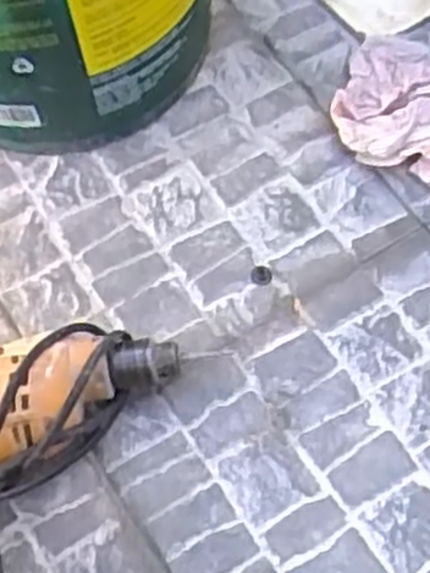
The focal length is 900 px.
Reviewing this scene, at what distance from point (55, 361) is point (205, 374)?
0.361 feet

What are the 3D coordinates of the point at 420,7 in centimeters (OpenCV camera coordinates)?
(18.1, -24.3, 79.9)

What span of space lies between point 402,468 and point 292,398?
9.1 cm

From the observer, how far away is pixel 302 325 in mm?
654

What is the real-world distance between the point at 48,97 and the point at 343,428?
1.055ft

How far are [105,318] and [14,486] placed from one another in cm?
15.4

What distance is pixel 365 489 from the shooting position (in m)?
0.590

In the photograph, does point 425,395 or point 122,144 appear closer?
point 425,395

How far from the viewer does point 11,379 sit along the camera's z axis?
57.8 cm

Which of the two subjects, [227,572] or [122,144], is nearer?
[227,572]

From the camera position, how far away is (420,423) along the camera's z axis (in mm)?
608

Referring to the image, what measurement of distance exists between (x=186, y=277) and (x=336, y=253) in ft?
0.379

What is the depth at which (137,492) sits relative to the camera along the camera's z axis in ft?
1.977

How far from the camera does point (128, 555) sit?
0.583 meters

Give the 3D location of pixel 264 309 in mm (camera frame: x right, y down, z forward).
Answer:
(36, 17, 663)

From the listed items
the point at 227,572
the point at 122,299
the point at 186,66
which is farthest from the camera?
the point at 186,66

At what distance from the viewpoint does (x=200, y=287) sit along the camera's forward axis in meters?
0.677

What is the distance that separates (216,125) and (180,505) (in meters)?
0.318

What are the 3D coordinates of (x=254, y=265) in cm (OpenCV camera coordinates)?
(3.0, -1.5, 68.2)

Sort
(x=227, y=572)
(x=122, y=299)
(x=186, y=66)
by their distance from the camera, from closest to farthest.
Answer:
1. (x=227, y=572)
2. (x=122, y=299)
3. (x=186, y=66)

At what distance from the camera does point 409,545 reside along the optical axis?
22.40 inches

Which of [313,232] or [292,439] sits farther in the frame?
[313,232]

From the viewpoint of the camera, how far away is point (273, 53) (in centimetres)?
79.2
